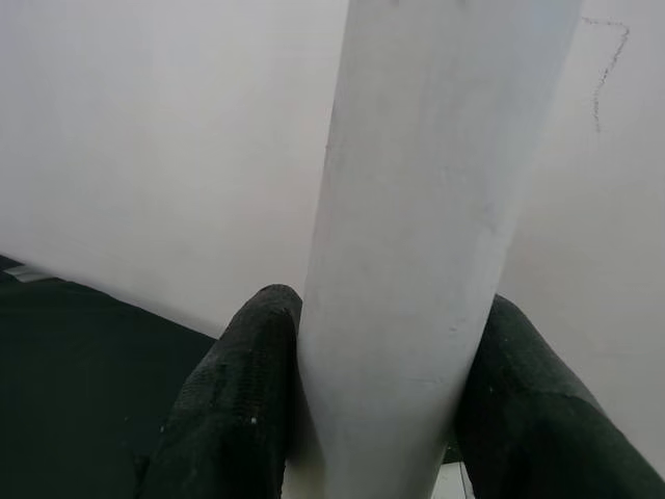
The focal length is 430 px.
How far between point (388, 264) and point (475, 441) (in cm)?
3.5

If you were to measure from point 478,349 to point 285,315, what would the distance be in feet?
0.115

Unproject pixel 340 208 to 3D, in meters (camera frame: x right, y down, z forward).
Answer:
(0.000, -0.006, 0.064)

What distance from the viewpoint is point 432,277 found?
0.062m

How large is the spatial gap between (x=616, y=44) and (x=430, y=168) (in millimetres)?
322

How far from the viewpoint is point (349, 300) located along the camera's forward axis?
6.5cm

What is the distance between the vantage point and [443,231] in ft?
0.197

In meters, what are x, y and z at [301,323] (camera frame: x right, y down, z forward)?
(-0.006, 0.013, 0.074)

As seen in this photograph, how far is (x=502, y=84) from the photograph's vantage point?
0.187 feet

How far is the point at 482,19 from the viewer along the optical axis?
54mm

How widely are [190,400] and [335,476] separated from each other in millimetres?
30

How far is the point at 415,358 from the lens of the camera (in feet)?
0.212

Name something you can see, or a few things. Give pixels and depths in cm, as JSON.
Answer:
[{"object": "leg", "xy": [426, 240], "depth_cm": 6.0}]

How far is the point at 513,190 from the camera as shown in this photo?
6.2 cm

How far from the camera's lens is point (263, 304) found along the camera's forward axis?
0.269ft

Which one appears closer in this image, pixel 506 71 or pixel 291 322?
pixel 506 71
